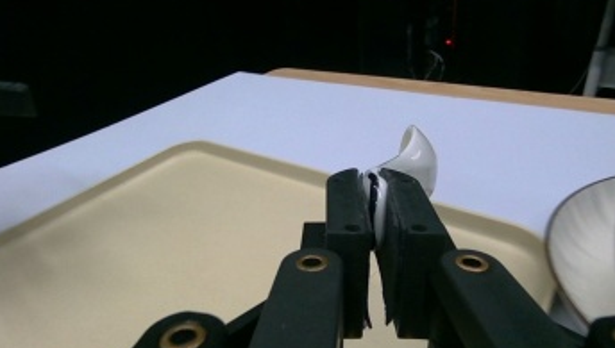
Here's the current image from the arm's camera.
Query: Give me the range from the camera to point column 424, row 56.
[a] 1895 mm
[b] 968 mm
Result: [a]
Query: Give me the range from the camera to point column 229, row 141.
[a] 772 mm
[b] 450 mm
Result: [b]
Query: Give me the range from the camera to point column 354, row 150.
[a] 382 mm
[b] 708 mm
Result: [a]
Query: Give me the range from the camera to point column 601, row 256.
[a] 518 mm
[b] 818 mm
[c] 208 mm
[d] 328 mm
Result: [c]
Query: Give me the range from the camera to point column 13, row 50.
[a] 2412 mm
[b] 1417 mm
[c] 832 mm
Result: [c]
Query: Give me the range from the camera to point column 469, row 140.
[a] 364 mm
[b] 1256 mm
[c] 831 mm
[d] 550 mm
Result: [a]
